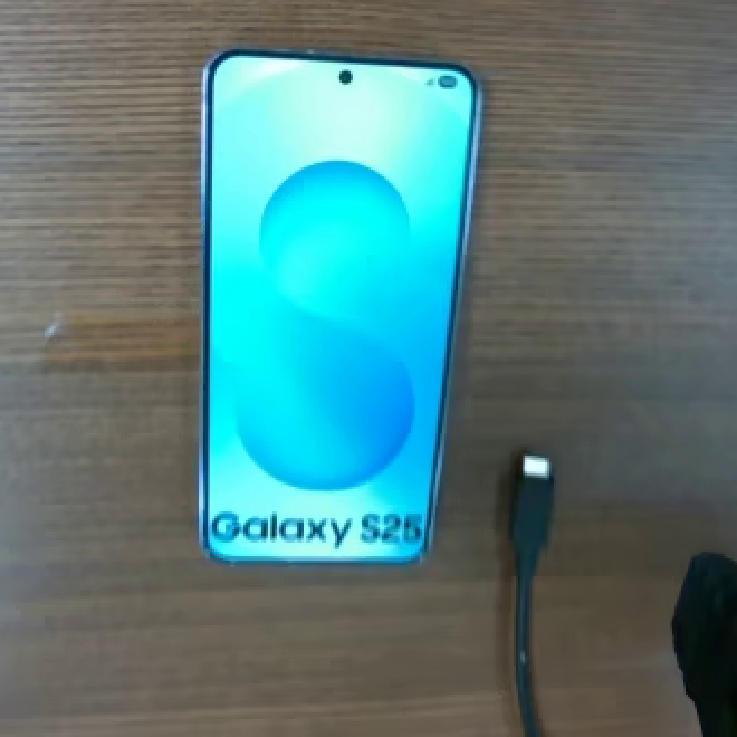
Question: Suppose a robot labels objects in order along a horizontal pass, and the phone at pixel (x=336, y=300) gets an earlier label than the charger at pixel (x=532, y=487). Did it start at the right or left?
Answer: left

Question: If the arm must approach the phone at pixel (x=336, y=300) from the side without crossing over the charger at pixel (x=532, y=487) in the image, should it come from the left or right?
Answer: left

